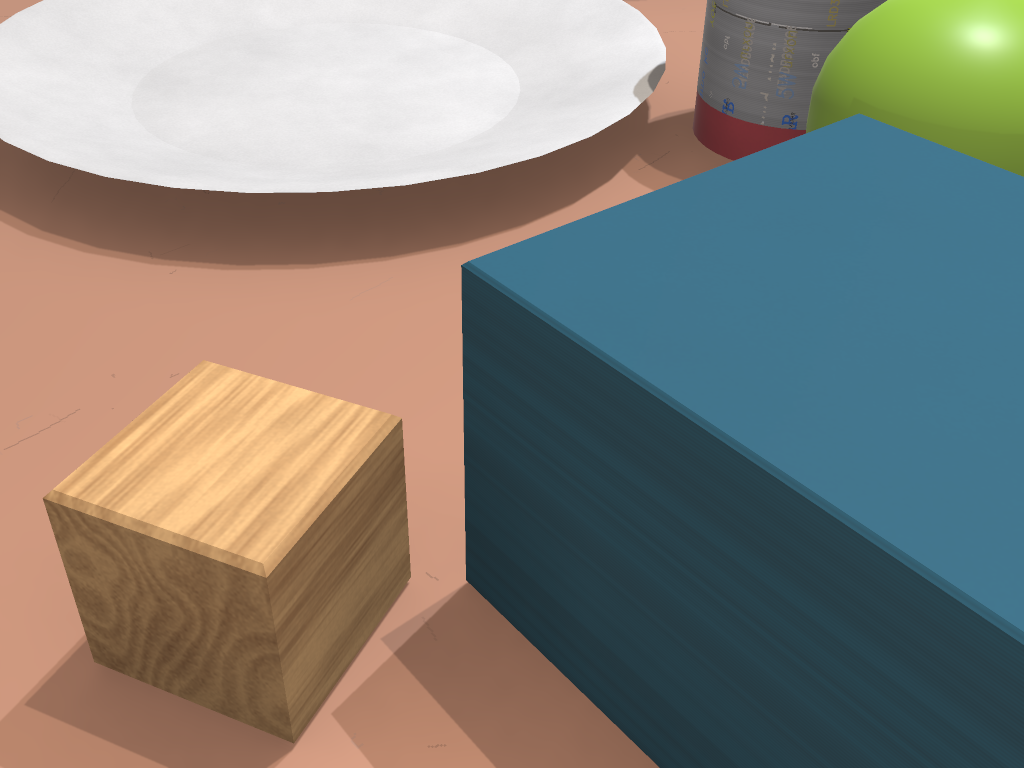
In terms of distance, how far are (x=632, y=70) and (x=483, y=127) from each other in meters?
0.06

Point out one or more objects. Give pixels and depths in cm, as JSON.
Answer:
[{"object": "plate", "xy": [317, 87], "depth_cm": 41.9}]

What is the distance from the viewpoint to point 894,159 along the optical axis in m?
0.21

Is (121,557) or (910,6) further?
(910,6)

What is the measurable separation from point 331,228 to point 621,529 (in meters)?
0.20

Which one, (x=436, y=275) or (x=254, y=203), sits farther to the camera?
(x=254, y=203)

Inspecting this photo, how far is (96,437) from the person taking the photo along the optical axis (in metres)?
0.26

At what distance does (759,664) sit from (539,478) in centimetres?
4.8

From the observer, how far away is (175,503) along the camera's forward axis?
176 millimetres

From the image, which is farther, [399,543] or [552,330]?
[399,543]

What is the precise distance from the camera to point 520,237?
1.101ft

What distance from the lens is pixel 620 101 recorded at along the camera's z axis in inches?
14.64

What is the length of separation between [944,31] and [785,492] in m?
0.19

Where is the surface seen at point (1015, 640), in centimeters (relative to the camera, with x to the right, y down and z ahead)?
(5.3, 2.7, 11.7)

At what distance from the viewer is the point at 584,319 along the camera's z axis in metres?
0.16

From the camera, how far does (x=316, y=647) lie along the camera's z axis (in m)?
0.19

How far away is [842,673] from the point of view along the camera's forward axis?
5.54 inches

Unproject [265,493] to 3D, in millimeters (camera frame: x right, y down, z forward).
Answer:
(-39, 18, 178)
